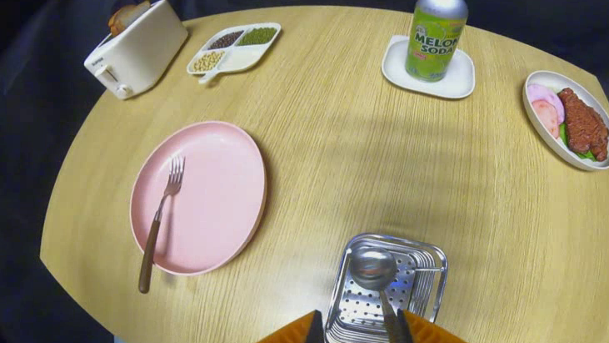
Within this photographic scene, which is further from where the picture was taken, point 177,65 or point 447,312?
point 177,65

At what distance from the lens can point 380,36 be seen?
1.352ft

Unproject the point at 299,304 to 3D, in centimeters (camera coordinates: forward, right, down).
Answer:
(24.5, -1.0, 15.1)

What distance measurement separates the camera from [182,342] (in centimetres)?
24.8

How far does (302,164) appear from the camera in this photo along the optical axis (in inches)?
12.58

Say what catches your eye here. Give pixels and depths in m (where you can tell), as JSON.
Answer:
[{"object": "metal cutlery holder", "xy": [424, 274], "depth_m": 0.228}, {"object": "pink plate", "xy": [212, 216], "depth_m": 0.308}, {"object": "white toaster", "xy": [137, 50]}, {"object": "fork", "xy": [160, 216], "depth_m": 0.301}, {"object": "green soda bottle", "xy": [437, 32], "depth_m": 0.248}, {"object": "spoon", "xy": [373, 268], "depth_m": 0.231}]

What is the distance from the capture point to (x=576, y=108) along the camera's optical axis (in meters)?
0.244

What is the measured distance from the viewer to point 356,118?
33.8cm

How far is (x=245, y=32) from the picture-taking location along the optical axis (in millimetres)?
457

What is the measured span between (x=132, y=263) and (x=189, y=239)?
11.6cm

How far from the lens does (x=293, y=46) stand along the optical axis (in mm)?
434

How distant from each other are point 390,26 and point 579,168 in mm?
418

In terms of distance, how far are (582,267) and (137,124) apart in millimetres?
728

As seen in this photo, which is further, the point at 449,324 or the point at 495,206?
the point at 495,206

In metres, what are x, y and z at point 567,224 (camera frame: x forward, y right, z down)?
(0.212, 0.318, 0.062)

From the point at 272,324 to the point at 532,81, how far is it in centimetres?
52.2

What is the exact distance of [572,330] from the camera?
143 mm

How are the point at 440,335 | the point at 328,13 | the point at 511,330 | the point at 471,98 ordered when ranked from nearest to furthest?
the point at 440,335, the point at 511,330, the point at 471,98, the point at 328,13
